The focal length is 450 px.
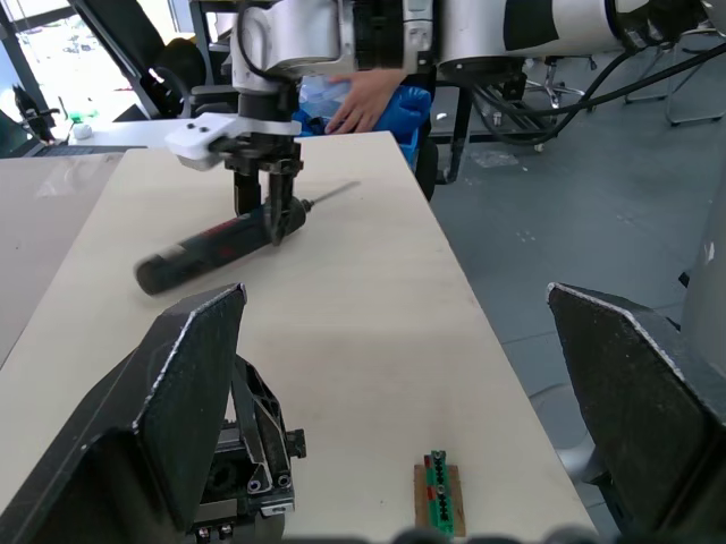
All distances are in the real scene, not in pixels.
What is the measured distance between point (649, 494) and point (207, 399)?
73mm

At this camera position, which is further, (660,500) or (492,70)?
(492,70)

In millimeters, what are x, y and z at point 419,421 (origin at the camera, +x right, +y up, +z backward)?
(39, -102, -302)

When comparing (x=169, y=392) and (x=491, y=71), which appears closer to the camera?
(x=169, y=392)

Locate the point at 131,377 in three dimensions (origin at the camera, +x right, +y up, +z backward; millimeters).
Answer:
(-32, -15, -62)

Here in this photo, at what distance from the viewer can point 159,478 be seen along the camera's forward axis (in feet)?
0.20

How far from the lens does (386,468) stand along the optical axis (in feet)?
0.91

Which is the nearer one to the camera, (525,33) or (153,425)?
(153,425)

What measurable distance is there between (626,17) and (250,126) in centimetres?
27.9

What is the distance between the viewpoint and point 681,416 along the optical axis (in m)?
0.06

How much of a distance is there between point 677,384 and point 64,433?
0.274ft

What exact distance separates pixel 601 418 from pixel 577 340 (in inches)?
0.57

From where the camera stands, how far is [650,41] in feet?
0.91

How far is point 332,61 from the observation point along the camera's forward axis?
0.33 m

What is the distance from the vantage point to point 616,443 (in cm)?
7.6

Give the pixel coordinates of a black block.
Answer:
[255,455]

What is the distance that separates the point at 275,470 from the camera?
0.19m

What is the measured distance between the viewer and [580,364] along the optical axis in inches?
3.40
